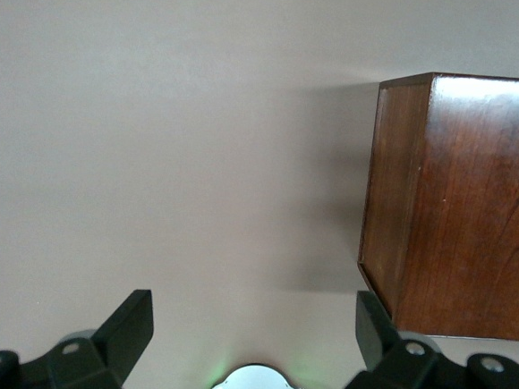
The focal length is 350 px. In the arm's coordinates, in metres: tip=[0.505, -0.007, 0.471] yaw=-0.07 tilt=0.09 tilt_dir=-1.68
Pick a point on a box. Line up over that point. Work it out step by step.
Box: pixel (470, 219)
Spot straight below the gripper: (271, 166)
Error right in the image ≈ 0.255 m
Error up in the image ≈ -0.042 m
Image right, in the arm's axes = (cos(yaw), sin(yaw)) = (cos(-0.07), sin(-0.07)) = (0.998, -0.070)
Image up, in the arm's axes = (-sin(yaw), cos(yaw)) = (0.070, 0.998)
Move = error right × image right + error up × image up = 0.255 × (0.998, -0.070) + (-0.042) × (0.070, 0.998) = (0.252, -0.060) m
Goal = tip + move = (0.505, -0.007) + (0.252, -0.060) = (0.757, -0.067) m
Distance to move = √(0.252² + (-0.060)²) = 0.259 m
Lined up already (within 0.02 m)? 0.259 ≥ 0.02, so no
